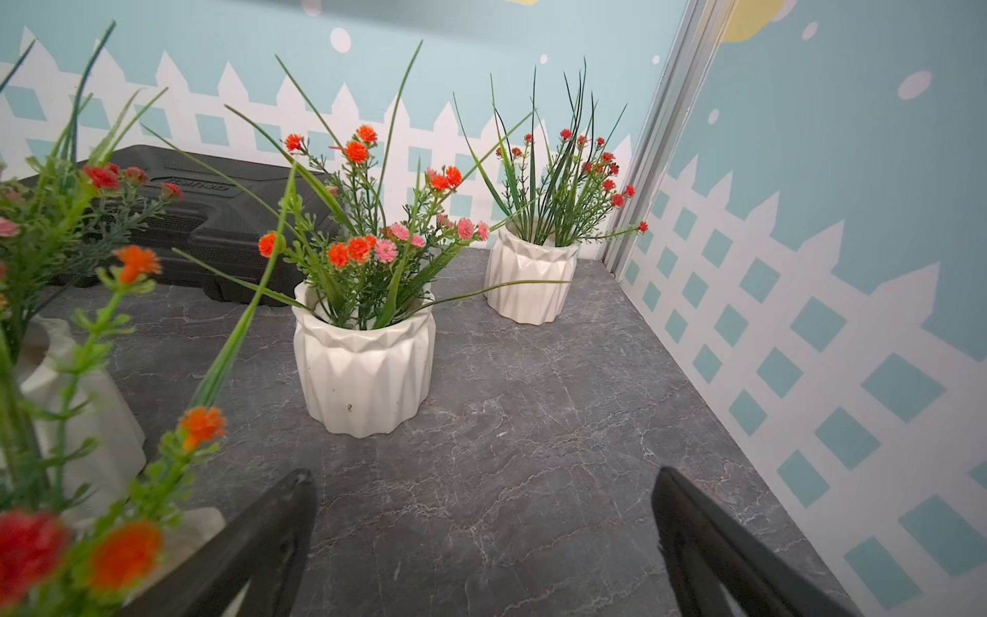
Operator: how far sideways is the pot at (365, 371) from the tool tip
I need it in millimetres. Format: JSON Count left as positive.
Robot: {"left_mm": 72}
Operator: How far must the arm move sideways so the gripper is aligned with the red flower at (104, 178)? I need it in millimetres. Format: JSON Positive means left.
Robot: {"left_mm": 149}
Operator: How far is the pot at (365, 371) in front of your fingers, counting only the gripper's forward direction? I need it in millimetres. Format: JSON
Robot: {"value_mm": 100}
Operator: Vertically, in the gripper's view, how far is the red flower at (104, 178) from the jaws' center line? I need it in millimetres. Format: JSON Use signs: + is down.
Robot: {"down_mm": -68}
